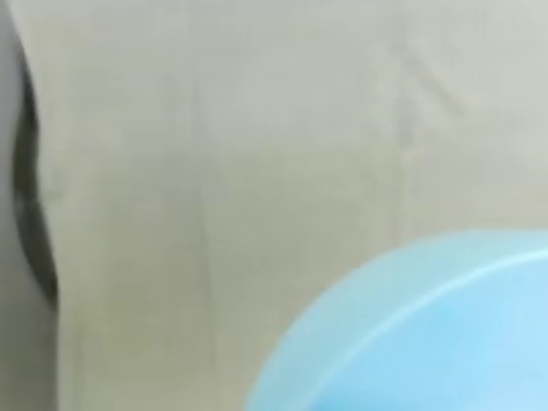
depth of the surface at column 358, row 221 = 14.6 in
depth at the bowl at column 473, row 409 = 6.5 in
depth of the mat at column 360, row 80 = 14.5 in
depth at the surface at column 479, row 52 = 14.7 in
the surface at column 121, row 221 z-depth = 14.4 in
